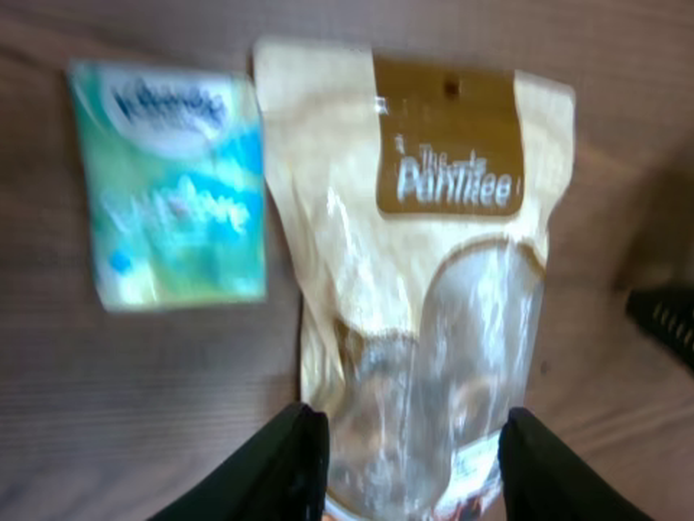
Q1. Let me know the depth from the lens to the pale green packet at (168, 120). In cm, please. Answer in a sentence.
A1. Along the camera's viewing axis, the pale green packet at (168, 120) is 14.1 centimeters out.

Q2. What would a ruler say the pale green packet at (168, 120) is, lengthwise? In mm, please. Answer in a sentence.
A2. Based on the photo, the length of the pale green packet at (168, 120) is estimated at 74 millimeters.

